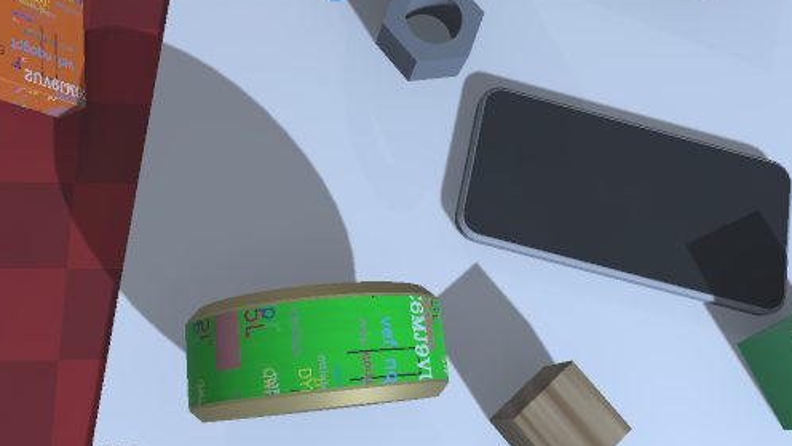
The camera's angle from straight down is 17°.
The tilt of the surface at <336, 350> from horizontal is 3°.
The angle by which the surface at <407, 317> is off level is 37°.
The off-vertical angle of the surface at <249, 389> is 57°.
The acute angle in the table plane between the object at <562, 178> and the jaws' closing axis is 12°.
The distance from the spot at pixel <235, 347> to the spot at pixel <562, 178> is 16.6 centimeters.
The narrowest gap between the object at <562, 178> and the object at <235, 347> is 4.6 centimeters.
